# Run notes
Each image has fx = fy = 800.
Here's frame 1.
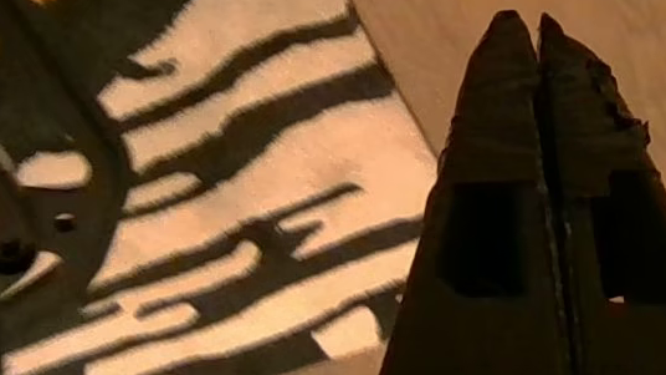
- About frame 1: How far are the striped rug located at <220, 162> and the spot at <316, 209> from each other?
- 10.2 centimeters
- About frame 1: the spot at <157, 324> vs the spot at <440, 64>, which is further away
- the spot at <157, 324>
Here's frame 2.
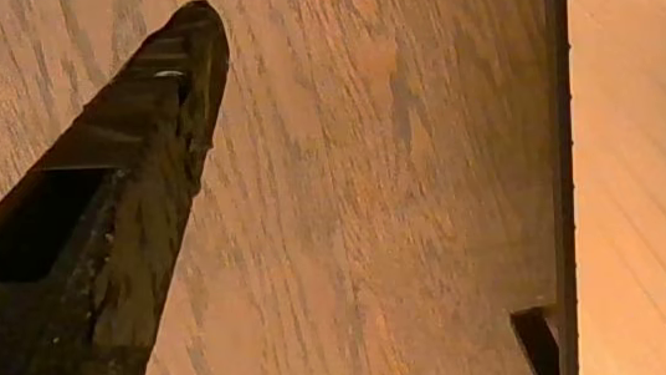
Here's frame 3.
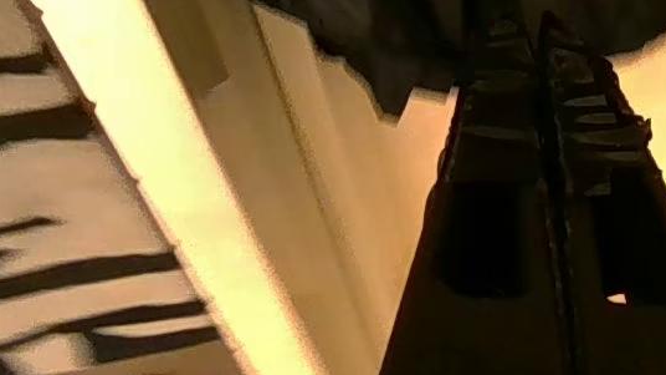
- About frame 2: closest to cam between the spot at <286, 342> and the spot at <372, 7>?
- the spot at <372, 7>
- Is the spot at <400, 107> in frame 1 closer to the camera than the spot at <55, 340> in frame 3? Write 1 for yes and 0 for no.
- 1
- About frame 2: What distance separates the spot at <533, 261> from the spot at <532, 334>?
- 4.8 centimeters
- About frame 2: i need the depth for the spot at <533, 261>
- 49.1 centimeters
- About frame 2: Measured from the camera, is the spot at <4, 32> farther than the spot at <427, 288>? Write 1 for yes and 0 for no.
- 0
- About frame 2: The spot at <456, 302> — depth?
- 49.9 centimeters
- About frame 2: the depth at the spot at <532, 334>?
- 50.6 centimeters
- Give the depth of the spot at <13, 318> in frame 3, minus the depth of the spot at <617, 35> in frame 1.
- 17.2 centimeters
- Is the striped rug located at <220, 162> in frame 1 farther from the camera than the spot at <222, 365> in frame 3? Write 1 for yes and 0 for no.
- 0
